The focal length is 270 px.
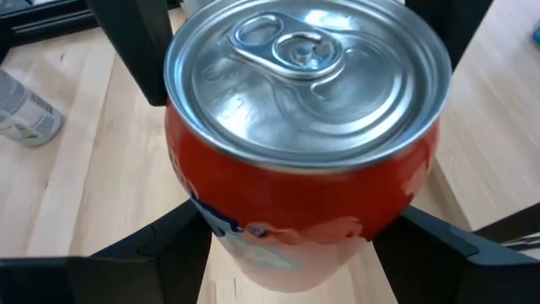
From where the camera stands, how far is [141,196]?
0.27 m

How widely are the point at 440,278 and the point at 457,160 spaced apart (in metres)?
0.16

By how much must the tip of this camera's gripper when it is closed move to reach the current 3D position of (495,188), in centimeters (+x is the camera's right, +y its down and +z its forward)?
(14.2, 0.5, 7.2)

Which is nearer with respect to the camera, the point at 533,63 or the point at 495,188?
the point at 495,188

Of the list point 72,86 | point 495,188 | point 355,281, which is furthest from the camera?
point 72,86

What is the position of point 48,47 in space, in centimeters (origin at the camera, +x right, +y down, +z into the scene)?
(-35.3, -17.0, 43.5)

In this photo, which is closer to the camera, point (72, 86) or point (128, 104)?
point (128, 104)

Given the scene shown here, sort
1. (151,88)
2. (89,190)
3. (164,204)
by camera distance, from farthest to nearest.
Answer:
1. (89,190)
2. (164,204)
3. (151,88)

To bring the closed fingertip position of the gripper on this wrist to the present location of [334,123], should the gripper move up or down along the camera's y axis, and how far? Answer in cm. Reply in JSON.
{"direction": "up", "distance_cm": 2.4}

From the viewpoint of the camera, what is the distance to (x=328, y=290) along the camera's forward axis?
207 mm

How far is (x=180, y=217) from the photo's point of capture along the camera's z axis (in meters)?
0.08

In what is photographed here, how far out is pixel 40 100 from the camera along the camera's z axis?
319 millimetres

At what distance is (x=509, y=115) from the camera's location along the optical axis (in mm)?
205

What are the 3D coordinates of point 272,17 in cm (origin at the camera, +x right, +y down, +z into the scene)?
(0.1, -3.0, 6.1)

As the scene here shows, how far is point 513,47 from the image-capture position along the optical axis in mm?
234

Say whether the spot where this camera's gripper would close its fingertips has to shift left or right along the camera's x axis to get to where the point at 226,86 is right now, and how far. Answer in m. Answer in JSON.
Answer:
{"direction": "left", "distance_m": 0.019}

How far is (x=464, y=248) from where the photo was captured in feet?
0.20

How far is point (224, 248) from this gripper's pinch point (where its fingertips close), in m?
0.15

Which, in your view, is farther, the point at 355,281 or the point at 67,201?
the point at 67,201

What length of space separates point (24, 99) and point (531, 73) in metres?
0.48

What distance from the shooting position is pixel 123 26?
0.06 m

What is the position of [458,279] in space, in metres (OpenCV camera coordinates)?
(0.042, 0.028, 0.060)

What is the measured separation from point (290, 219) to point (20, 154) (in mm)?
410

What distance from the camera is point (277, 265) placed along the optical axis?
7.8 cm

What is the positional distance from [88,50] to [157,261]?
47.0 cm

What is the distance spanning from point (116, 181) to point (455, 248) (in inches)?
11.93

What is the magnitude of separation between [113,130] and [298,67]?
0.33 metres
